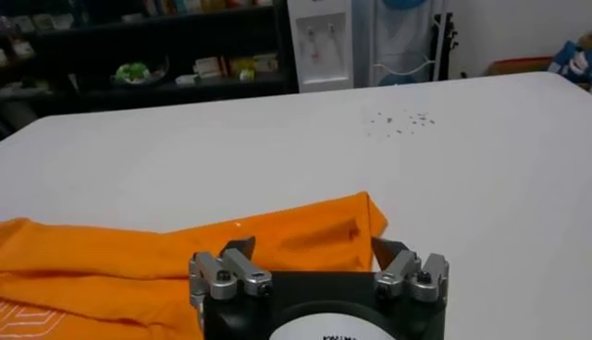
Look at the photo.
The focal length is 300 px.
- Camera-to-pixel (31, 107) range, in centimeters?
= 232.7
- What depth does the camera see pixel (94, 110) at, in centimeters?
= 213.1
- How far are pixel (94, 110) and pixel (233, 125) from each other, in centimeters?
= 205.0
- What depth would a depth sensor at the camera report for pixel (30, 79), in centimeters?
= 217.3
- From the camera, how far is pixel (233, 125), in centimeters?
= 60.1
